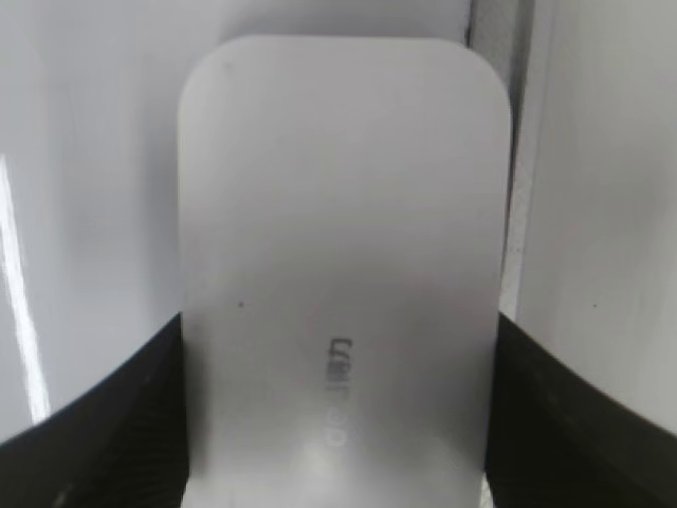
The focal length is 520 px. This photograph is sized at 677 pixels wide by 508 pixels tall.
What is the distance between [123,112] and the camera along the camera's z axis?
12.7cm

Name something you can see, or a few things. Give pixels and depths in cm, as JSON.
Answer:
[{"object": "eraser", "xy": [339, 233], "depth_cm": 9.3}]

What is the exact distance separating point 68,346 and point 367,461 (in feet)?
0.298

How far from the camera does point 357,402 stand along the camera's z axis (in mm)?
98

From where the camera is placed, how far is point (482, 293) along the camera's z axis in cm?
9.6

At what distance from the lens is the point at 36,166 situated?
0.130 meters

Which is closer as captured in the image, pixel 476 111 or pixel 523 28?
pixel 476 111

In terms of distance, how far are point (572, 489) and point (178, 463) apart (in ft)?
0.219

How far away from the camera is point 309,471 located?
100 millimetres

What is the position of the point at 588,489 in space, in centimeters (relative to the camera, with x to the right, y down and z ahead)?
(3.2, 3.3, 6.7)

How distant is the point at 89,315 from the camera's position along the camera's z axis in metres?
0.140

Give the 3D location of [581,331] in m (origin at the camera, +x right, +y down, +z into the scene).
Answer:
(0.067, 0.027, 0.146)

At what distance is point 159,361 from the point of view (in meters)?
0.091

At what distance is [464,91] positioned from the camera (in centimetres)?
9.1

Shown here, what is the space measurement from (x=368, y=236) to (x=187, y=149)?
35mm

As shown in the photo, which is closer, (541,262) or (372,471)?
(372,471)

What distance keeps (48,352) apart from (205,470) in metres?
0.070
